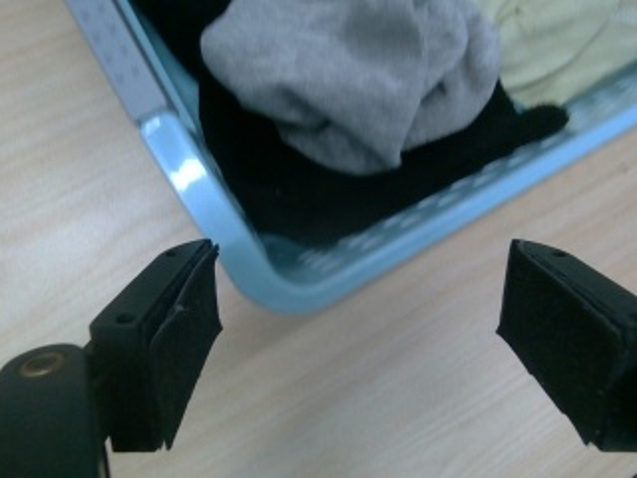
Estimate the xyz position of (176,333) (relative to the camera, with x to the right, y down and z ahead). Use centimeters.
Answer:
(-2.5, 1.7, 7.6)

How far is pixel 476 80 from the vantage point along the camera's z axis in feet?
0.62

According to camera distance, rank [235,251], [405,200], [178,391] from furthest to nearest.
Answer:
[405,200], [235,251], [178,391]

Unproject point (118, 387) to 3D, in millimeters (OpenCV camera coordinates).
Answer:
(-31, 23, 66)

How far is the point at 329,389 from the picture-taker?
20.6cm

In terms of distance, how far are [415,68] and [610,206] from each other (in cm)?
15.1

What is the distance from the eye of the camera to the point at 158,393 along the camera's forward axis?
6.9 centimetres

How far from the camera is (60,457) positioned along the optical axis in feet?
0.16

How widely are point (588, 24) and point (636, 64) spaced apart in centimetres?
3.1

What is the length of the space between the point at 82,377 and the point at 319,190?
0.13 m

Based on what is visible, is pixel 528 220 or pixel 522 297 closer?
pixel 522 297

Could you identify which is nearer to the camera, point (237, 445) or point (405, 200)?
point (405, 200)

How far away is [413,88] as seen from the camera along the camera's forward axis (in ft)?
0.53

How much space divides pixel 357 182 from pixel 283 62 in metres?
0.06

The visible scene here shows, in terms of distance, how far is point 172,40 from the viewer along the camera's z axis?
0.18 metres

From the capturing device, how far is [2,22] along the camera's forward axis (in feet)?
0.59

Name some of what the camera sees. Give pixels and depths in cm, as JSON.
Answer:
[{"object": "grey sock", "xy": [355, 82], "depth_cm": 15.3}, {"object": "black sock", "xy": [315, 194], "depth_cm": 17.2}]

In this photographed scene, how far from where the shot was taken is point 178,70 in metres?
0.19
